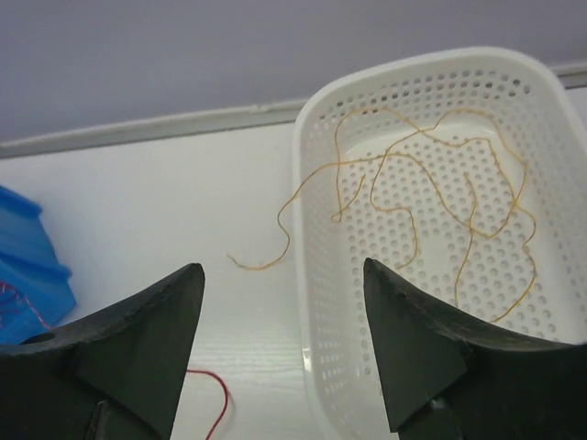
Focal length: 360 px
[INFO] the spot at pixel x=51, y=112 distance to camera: 56 cm.
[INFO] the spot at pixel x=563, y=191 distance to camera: 31 cm.
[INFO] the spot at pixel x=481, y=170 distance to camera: 38 cm.
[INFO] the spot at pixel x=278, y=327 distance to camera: 37 cm.
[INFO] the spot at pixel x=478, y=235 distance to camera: 35 cm.
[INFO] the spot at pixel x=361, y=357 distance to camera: 34 cm.
